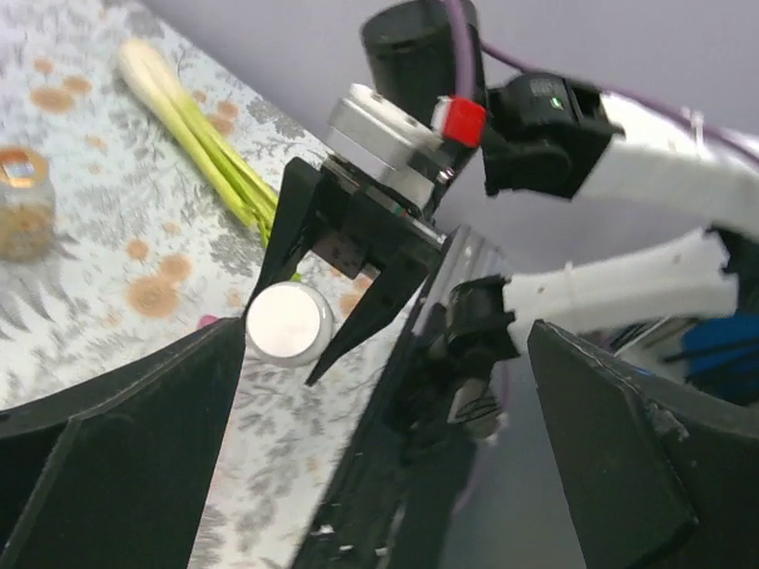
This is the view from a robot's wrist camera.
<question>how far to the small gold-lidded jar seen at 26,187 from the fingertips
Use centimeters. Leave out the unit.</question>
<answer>36.1</answer>
